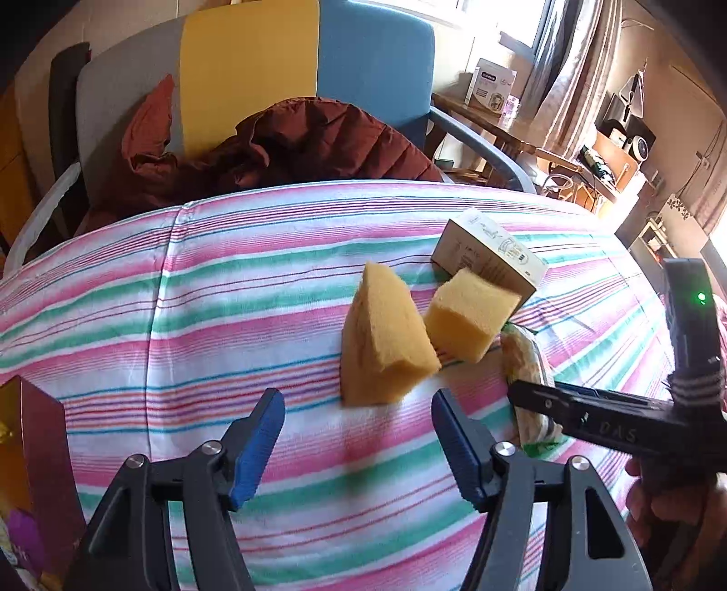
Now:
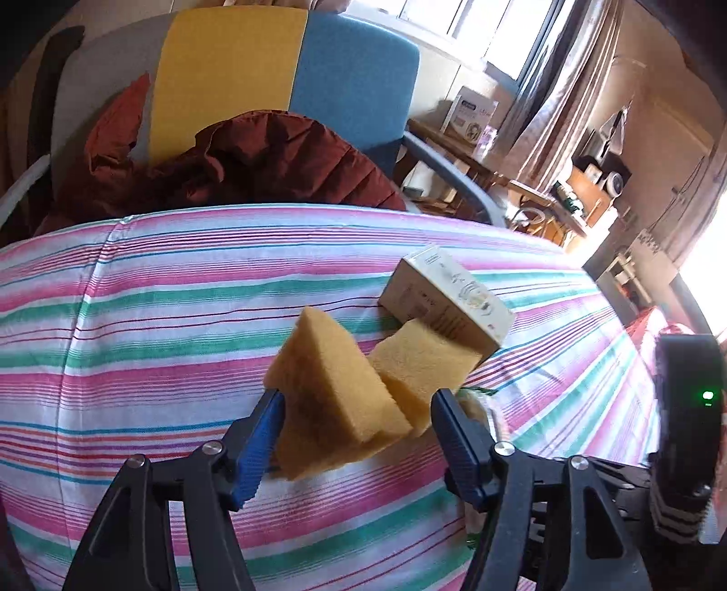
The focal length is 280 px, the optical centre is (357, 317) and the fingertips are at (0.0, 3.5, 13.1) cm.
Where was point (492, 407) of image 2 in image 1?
[536, 342]
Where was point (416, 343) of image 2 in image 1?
[469, 286]
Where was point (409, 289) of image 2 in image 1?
[457, 245]
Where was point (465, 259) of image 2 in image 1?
[502, 222]
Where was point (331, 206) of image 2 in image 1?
[377, 181]
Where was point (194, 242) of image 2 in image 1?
[262, 217]
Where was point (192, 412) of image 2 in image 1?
[286, 352]
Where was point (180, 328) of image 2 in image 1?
[265, 287]
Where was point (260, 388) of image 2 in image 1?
[342, 330]
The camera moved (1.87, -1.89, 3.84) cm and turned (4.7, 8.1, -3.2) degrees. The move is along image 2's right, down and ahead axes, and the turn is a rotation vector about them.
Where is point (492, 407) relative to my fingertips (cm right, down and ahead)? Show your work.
Same point in image 1: (536, 342)
Lens distortion: too large to triangulate
Estimated depth ≈ 16.3 cm
Right of the camera ≈ 9.0 cm
Down from the camera ≈ 5.9 cm
From the fingertips = (right, down, depth) - fingertips = (9.0, 5.9, 16.3) - (0.0, 3.5, 13.1) = (9.0, 2.4, 3.2) cm
Between the fingers? no
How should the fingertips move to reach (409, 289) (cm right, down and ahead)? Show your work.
Same point in image 1: (457, 245)
Lens distortion: too large to triangulate
Estimated depth ≈ 20.7 cm
Right of the camera = (x - centre x) · depth / focal length = (409 - 357) · 20.7 / 280 = 3.8 cm
Down from the camera = (y - centre y) · depth / focal length = (289 - 317) · 20.7 / 280 = -2.1 cm
From the fingertips = (right, down, depth) - fingertips = (3.8, -2.1, 20.7) - (0.0, 3.5, 13.1) = (3.8, -5.6, 7.6) cm
Between the fingers? no
